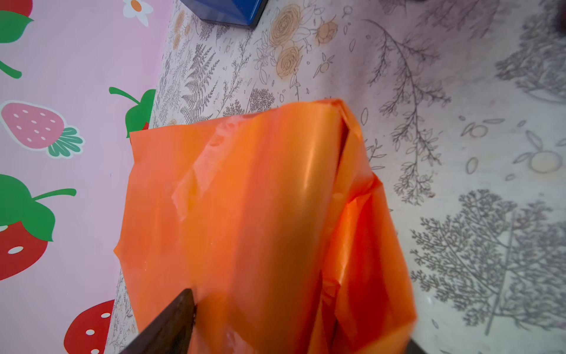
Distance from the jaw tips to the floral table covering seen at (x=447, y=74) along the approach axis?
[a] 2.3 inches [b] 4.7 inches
a
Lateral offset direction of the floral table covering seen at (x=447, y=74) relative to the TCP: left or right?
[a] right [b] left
a
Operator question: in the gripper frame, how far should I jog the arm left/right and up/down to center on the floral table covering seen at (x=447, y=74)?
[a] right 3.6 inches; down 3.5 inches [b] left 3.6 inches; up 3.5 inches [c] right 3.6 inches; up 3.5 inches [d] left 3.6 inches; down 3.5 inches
c
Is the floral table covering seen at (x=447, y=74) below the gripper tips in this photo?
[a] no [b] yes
a
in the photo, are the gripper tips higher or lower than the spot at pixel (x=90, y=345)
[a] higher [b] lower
a
